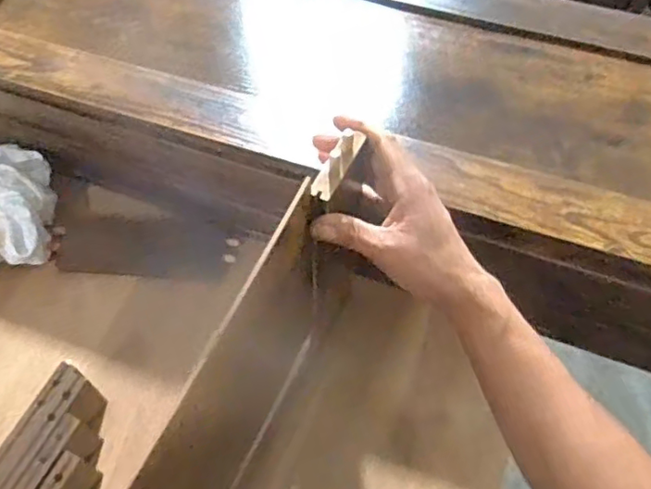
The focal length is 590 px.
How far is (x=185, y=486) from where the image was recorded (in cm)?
50.9

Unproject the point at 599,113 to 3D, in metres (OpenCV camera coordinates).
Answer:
(0.247, -0.118, 0.538)

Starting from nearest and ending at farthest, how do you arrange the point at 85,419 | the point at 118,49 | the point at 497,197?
the point at 497,197
the point at 85,419
the point at 118,49

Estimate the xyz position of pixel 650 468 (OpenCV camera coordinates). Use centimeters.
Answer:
(19.4, 13.4, 35.3)

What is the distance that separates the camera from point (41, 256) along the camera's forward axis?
0.607 metres

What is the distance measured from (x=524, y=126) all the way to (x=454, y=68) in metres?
0.087

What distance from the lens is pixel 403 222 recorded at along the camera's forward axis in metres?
0.394

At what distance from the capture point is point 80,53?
0.587 meters

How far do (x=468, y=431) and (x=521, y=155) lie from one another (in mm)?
251

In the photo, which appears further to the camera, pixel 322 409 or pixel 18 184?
pixel 18 184

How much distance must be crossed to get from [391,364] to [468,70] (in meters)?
0.287

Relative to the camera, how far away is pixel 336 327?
56.8cm

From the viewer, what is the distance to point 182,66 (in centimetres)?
58.2

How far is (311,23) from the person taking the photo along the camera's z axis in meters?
0.606

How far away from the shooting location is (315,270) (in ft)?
1.865

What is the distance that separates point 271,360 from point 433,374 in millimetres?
155

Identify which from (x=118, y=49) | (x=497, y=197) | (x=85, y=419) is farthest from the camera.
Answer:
(x=118, y=49)

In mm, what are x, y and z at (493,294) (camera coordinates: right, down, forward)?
(113, 34, 398)

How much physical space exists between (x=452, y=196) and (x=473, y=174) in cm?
3.1

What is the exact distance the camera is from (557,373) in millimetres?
379

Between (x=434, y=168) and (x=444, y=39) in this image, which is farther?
(x=444, y=39)

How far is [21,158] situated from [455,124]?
47.5cm

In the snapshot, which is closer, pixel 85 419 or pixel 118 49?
pixel 85 419
